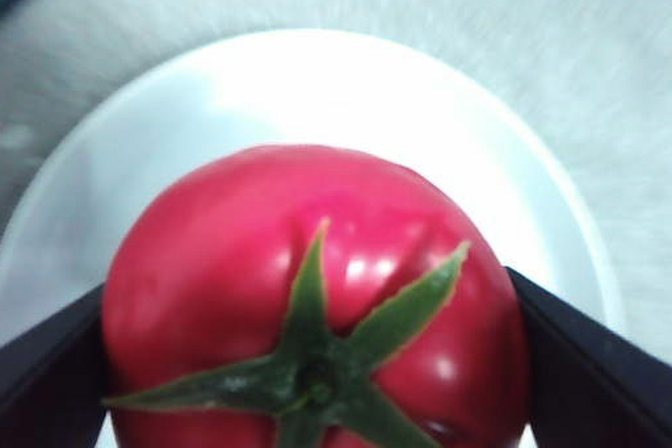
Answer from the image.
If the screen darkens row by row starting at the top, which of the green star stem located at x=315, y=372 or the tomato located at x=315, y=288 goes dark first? the tomato
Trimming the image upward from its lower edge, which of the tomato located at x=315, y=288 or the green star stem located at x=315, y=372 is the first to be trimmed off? the green star stem
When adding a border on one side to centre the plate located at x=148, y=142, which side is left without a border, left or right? right
